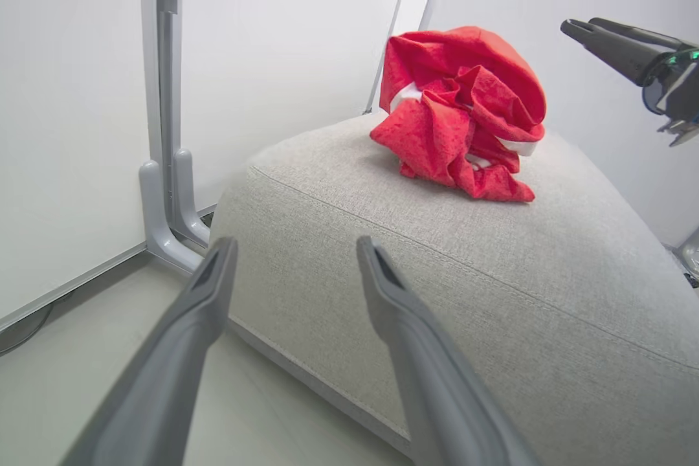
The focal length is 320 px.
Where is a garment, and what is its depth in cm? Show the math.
Location: (462, 96)
Edge pixels: (381, 98), (541, 122)
Size in the image = sqrt((541 - 381)^2 + (122 - 98)^2) = 162 px
Actual size ≈ 18.0 cm
Depth = focal length * actual size / size in the image = 320 * 18.0 / 162 = 35.6 cm
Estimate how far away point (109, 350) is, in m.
0.499
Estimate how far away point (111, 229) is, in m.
0.532
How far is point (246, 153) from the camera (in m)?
0.801
